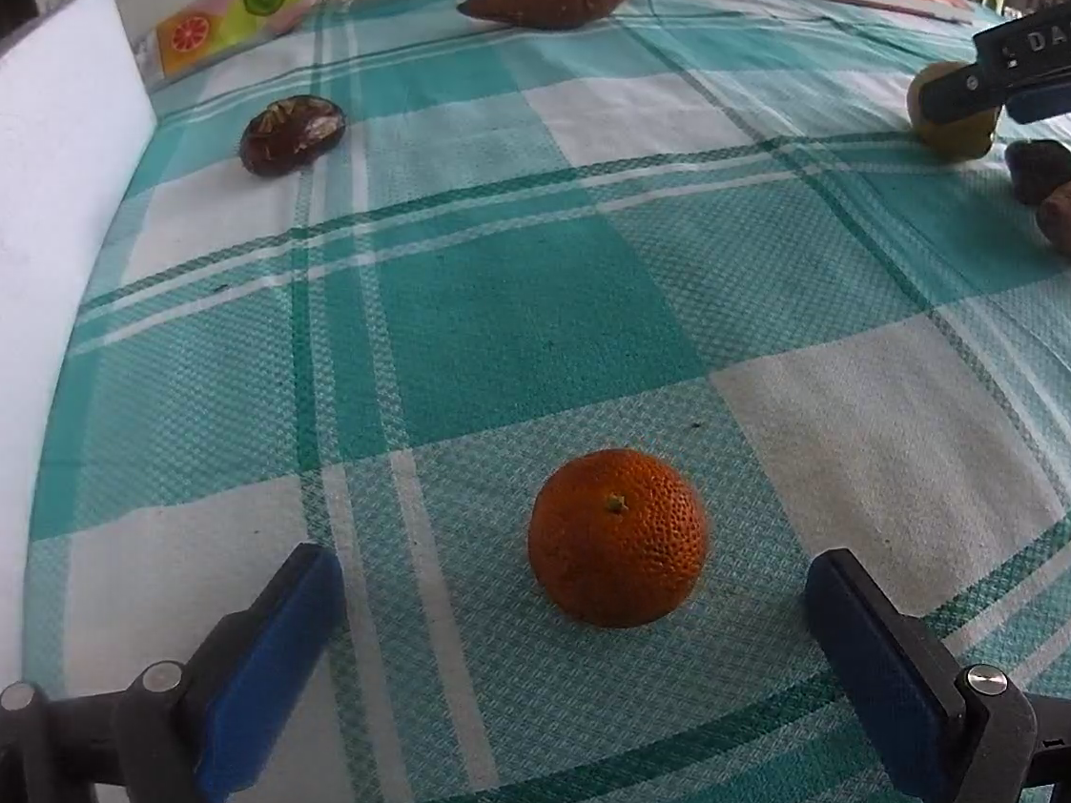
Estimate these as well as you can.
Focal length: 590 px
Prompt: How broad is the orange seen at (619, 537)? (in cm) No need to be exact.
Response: Around 3 cm across.

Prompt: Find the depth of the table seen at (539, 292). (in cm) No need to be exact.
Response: It's roughly 16 cm from the lens.

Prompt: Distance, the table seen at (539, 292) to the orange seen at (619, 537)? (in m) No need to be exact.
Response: Roughly 0.09 m in a straight line.

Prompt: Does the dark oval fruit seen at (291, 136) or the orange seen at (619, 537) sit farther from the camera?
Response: The dark oval fruit, by depth.

